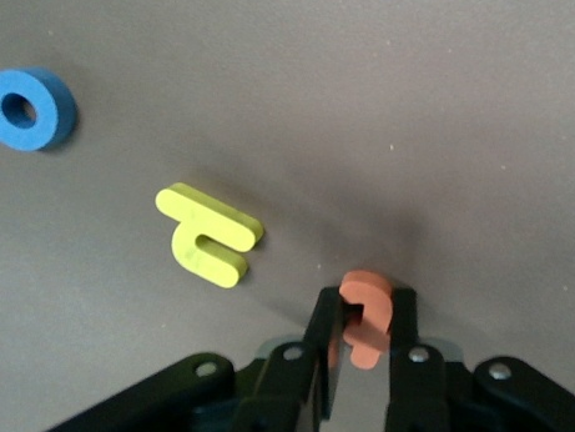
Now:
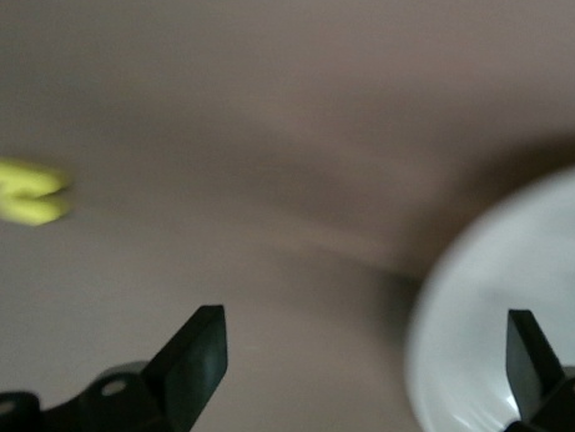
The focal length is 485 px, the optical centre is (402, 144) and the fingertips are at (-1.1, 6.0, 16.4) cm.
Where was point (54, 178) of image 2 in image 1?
[249, 231]
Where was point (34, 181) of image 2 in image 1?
[226, 230]
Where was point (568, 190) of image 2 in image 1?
out of view
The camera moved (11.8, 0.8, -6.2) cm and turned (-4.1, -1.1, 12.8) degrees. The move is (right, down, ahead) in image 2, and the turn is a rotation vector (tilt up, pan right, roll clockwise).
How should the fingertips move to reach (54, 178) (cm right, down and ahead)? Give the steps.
In image 1: (249, 231)
Lens distortion: small
Corrected for the turn = (249, 231) rotated by (4.1, 1.1, -12.8) degrees = (280, 225)
Disparity in x = 280 - 54 = 226 px
Pixels from centre = 280 - 402 = -122 px
Depth = (focal length * move right - pixels from centre * move ahead) / disparity = (485 * 11.8 - (-122) * (-6.2)) / 226 = (5723 - 756.4) / 226 = 4966.6 / 226 = 22.0 cm
Right of the camera ≈ -16.1 cm
Down from the camera ≈ 1.6 cm
Offset = (right, down, depth) - fingertips = (-16.1, 1.6, 22.0) - (-1.1, 6.0, 16.4) = (-15.0, -4.4, 5.6) cm
Between the fingers? no
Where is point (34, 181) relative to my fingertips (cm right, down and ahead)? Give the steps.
In image 1: (226, 230)
Lens distortion: small
Corrected for the turn = (226, 230) rotated by (4.1, 1.1, -12.8) degrees = (258, 229)
Disparity in x = 258 - 34 = 224 px
Pixels from centre = 258 - 402 = -144 px
Depth = (focal length * move right - pixels from centre * move ahead) / disparity = (485 * 11.8 - (-144) * (-6.2)) / 224 = (5723 - 892.8) / 224 = 4830.2 / 224 = 21.6 cm
Right of the camera ≈ -16.6 cm
Down from the camera ≈ 1.7 cm
Offset = (right, down, depth) - fingertips = (-16.6, 1.7, 21.6) - (-1.1, 6.0, 16.4) = (-15.5, -4.3, 5.2) cm
Between the fingers? no
